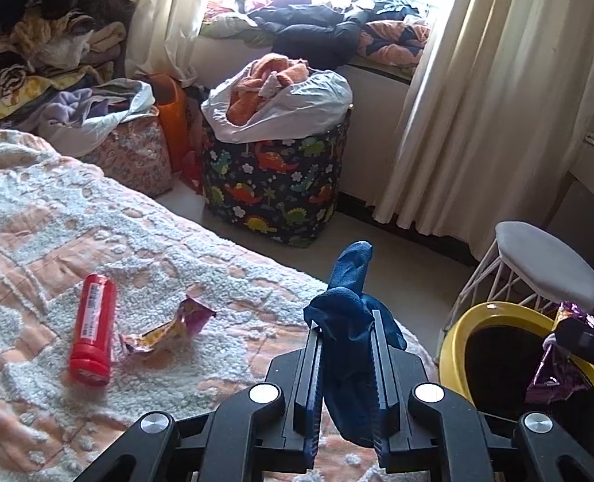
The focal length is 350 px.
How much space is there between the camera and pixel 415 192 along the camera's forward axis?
4.182ft

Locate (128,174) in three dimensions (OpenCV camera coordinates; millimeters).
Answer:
(-653, -253, 1239)

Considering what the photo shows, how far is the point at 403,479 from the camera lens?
0.22 m

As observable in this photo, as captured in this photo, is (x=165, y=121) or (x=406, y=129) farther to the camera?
(x=165, y=121)

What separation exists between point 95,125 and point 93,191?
0.82 metres

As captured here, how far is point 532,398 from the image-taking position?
0.16 meters

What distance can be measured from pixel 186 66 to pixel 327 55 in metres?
0.72

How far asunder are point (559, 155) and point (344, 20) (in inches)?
39.79

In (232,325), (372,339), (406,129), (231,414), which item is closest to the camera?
(231,414)

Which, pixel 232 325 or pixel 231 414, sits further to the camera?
pixel 232 325

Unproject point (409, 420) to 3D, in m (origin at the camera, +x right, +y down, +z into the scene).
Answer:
(0.025, 0.042, 0.071)

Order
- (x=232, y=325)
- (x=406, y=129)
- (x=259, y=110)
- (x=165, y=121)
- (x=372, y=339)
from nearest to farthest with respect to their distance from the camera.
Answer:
(x=372, y=339) → (x=232, y=325) → (x=259, y=110) → (x=406, y=129) → (x=165, y=121)

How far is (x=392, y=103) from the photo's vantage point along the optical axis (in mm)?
1270

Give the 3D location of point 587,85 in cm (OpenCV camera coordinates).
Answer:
(100.7, -56.8, 84.4)

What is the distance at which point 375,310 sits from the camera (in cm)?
11.5

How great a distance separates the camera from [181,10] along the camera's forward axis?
4.250 ft

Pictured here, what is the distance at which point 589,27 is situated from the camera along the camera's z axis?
0.74 metres

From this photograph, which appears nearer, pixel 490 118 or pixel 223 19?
pixel 490 118

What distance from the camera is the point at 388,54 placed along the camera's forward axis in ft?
4.01

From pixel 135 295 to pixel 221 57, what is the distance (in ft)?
5.05

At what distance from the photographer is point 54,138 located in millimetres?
1012

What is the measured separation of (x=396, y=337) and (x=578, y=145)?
1.38m

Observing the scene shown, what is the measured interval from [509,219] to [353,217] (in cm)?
67.5
